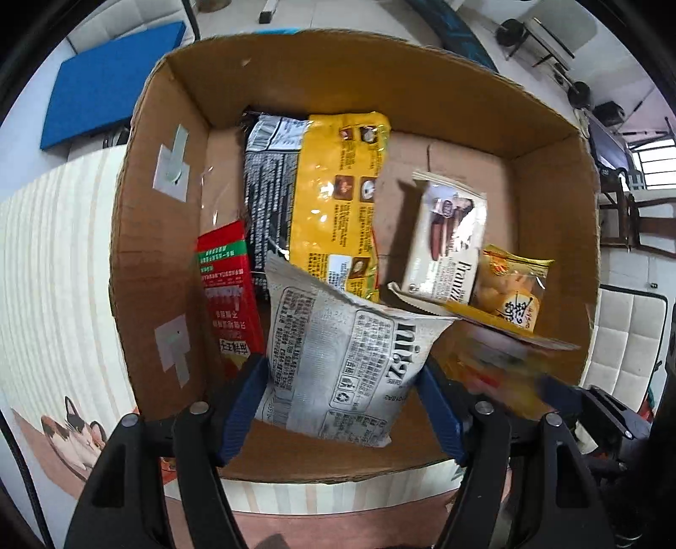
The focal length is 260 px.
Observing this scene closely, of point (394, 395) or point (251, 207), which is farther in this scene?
point (251, 207)

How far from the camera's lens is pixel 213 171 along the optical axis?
0.587 ft

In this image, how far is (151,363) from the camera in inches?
4.47

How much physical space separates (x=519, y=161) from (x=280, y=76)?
0.252 m

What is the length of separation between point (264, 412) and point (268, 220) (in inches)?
4.45

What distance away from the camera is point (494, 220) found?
0.732ft

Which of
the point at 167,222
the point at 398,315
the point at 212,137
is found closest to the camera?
the point at 398,315

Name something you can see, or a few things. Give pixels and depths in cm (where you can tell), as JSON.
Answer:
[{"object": "box", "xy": [545, 220], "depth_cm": 19.2}, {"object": "grey bag", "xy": [342, 363], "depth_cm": 9.8}, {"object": "yellow bag", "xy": [338, 203], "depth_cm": 16.0}, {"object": "desk", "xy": [51, 270]}]

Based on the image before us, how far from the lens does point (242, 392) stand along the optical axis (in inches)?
3.15

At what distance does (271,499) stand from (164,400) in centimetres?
22.2

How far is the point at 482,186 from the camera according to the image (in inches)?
8.54

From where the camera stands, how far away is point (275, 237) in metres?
0.160

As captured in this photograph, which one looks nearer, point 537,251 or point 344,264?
point 344,264

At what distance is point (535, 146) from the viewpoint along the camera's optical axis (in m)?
0.180

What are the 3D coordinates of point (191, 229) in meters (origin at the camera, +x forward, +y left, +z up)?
(0.169, 0.111, 0.040)

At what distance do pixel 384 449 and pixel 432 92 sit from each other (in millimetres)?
249

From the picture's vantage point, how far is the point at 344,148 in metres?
0.155

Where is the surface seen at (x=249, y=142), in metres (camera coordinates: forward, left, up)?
(0.149, 0.062, 0.096)
